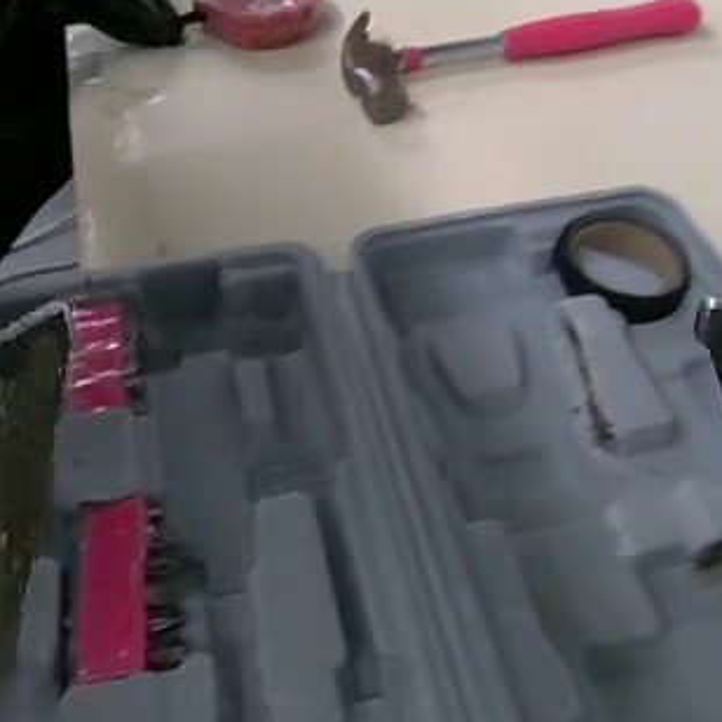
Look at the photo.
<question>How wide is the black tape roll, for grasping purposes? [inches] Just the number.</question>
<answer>1.7</answer>
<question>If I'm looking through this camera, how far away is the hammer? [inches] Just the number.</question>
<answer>16.2</answer>
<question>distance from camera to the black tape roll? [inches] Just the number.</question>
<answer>12.1</answer>
